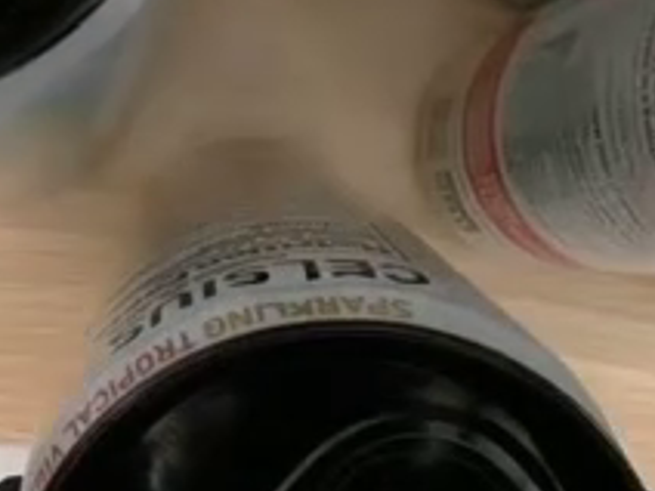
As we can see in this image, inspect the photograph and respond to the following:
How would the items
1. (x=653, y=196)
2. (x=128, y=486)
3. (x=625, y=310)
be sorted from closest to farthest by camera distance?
(x=128, y=486), (x=653, y=196), (x=625, y=310)

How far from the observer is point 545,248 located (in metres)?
0.21

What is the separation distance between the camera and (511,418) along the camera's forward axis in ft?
0.28

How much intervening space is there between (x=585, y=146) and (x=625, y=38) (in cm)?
1.8

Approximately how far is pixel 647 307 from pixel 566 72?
0.11 meters

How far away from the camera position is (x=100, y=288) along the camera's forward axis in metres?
0.23

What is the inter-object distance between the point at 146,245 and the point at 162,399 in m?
0.15

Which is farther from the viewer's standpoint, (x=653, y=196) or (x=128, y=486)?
(x=653, y=196)

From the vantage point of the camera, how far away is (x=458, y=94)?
0.743 ft

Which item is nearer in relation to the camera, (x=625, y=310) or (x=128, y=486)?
(x=128, y=486)

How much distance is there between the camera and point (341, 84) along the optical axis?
0.791 ft

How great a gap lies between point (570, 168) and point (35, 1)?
0.11m

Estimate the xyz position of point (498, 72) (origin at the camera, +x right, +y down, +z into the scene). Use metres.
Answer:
(0.032, -0.033, 0.206)

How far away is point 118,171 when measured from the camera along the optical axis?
0.23m

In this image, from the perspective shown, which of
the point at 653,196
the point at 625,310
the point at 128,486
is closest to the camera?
the point at 128,486

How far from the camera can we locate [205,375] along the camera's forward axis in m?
0.08

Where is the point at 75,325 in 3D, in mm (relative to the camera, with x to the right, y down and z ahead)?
(-58, 18, 225)

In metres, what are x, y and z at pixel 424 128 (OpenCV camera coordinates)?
(0.021, -0.027, 0.242)

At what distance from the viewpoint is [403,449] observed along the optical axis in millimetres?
84

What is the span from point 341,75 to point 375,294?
160mm

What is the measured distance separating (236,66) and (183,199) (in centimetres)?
3.3

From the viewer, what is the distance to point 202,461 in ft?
0.27
